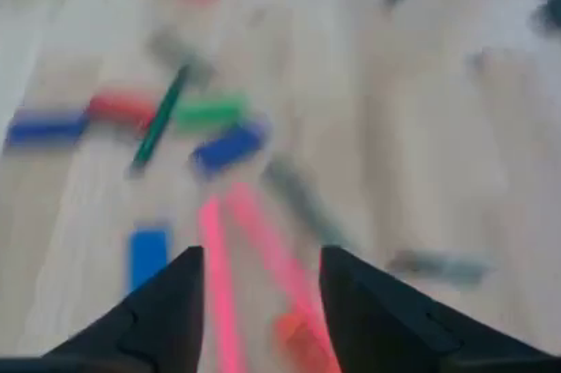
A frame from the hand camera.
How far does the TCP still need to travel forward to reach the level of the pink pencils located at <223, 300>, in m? 0.107
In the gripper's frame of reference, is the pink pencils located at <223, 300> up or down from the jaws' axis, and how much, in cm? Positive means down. 8.1
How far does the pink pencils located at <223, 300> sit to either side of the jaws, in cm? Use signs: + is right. -1.1
